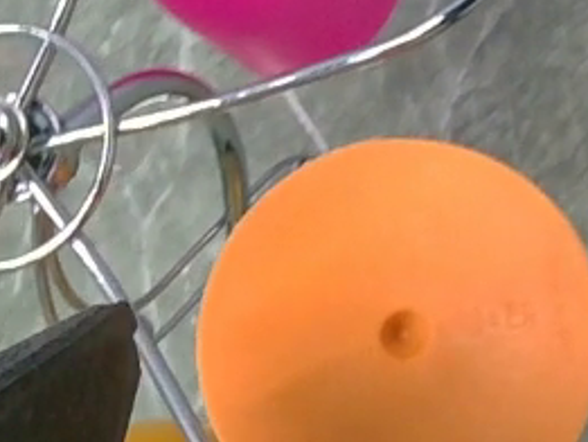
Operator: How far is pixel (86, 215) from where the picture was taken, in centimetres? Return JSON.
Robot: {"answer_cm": 22.1}
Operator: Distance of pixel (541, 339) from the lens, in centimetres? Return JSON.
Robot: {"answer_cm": 17.5}
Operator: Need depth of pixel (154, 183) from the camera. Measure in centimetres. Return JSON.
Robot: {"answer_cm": 57.6}
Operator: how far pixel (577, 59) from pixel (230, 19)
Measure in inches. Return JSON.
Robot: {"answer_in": 10.3}
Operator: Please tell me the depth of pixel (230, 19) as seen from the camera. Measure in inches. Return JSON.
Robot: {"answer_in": 12.8}
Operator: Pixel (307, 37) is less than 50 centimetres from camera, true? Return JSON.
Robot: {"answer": true}
